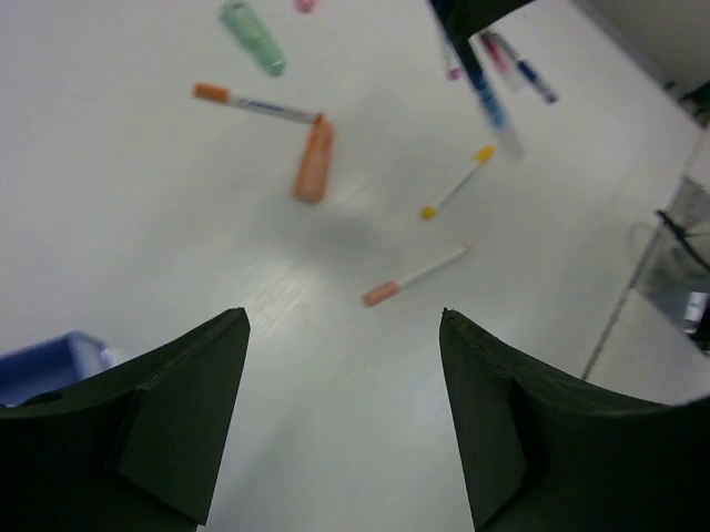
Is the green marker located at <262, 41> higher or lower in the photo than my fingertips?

Higher.

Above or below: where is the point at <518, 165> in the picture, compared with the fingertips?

Above.

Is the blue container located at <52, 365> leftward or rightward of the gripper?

Left.

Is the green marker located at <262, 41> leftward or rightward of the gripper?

Left.

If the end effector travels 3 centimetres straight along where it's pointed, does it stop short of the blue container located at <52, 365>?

Yes.

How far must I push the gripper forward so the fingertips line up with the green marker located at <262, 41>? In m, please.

0.367 metres.

